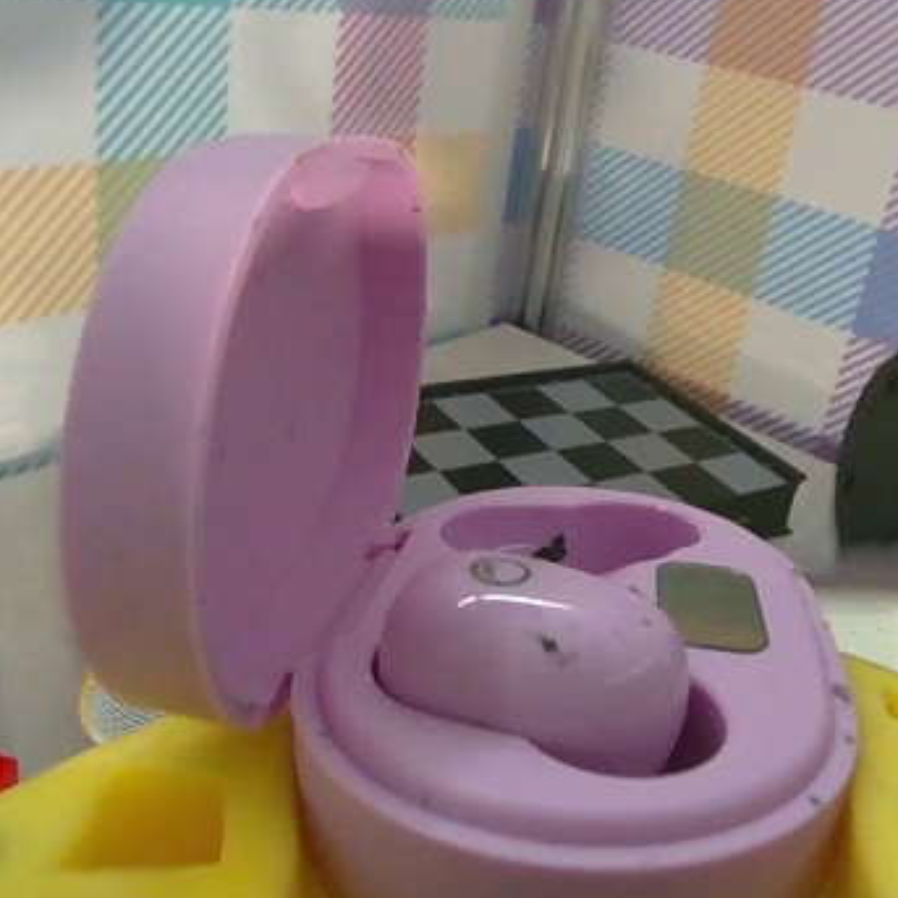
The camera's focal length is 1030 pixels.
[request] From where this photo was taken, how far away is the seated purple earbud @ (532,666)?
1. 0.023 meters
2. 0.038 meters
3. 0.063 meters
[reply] 3.
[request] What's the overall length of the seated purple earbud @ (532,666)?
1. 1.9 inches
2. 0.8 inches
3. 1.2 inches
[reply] 2.
